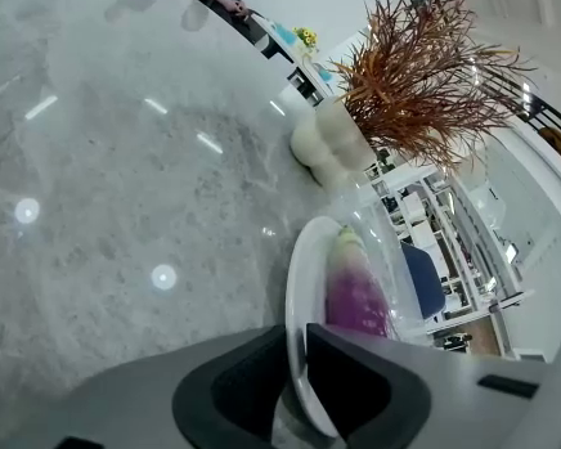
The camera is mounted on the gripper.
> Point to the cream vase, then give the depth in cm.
(326, 140), 20.9 centimeters
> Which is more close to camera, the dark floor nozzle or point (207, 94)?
I can't spot any dark floor nozzle.
